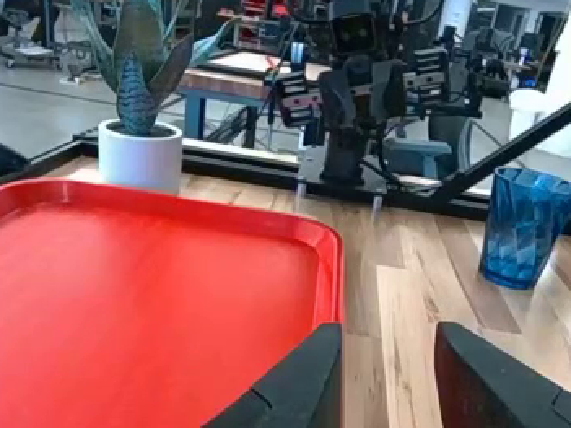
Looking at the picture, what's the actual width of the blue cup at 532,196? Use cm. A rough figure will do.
~7 centimeters.
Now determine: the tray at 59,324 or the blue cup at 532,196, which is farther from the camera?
The blue cup.
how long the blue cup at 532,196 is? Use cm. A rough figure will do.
~13 centimeters.
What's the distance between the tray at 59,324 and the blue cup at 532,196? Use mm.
~439 millimeters.
